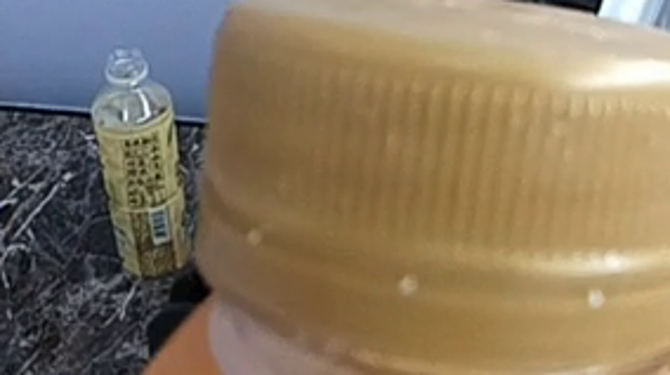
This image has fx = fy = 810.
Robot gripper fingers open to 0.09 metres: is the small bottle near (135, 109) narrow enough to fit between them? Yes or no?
yes

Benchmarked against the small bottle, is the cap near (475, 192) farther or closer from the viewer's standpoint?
closer

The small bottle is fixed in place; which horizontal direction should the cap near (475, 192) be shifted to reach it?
left

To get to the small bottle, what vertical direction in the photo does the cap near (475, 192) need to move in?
up

